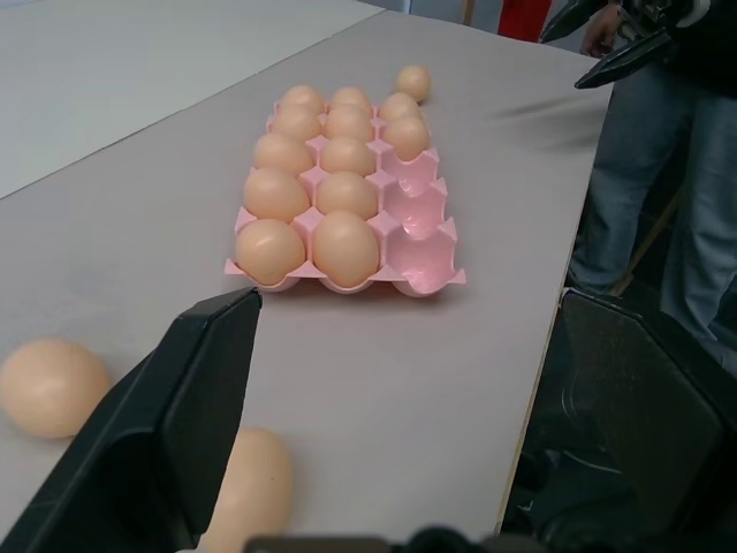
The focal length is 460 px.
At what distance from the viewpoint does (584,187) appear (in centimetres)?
38.0

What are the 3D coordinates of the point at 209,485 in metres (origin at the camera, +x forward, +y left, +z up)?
(0.073, 0.026, -0.034)

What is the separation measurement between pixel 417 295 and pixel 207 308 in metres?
0.19

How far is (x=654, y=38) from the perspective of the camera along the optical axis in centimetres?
36.2

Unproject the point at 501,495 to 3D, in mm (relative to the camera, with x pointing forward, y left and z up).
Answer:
(194, -57, -94)

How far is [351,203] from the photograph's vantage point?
273 mm

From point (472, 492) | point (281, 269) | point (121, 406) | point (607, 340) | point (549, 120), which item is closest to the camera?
point (121, 406)

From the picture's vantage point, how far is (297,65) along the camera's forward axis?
1.723 feet

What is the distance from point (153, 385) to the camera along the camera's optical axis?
0.212 ft

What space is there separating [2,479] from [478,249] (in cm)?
28.0

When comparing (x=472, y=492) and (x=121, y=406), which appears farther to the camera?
(x=472, y=492)

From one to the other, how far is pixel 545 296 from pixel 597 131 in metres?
0.27

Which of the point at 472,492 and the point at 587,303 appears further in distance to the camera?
the point at 472,492

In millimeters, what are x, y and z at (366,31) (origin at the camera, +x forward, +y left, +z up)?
(645, 3, 355)

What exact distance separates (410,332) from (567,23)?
326 millimetres

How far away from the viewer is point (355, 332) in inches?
9.92

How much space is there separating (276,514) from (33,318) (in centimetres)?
17.6

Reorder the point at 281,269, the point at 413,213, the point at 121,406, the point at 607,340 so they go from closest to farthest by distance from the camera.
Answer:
the point at 121,406, the point at 607,340, the point at 281,269, the point at 413,213

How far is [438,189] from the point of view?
30.4 centimetres

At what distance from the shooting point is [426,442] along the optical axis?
20.7cm

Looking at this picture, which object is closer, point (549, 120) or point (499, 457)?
point (499, 457)

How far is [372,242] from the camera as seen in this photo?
25.5cm

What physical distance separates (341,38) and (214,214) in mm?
409
